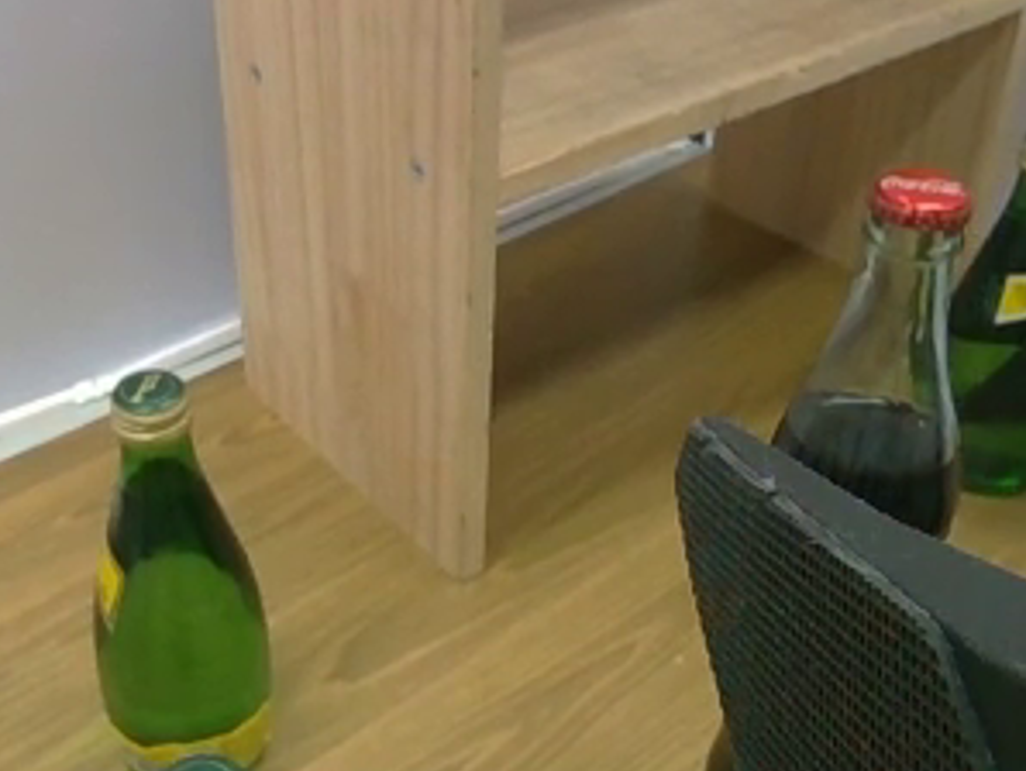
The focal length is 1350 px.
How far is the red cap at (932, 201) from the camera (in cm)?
36.2
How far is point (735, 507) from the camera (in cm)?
12.9
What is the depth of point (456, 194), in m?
0.55
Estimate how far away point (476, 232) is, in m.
0.55
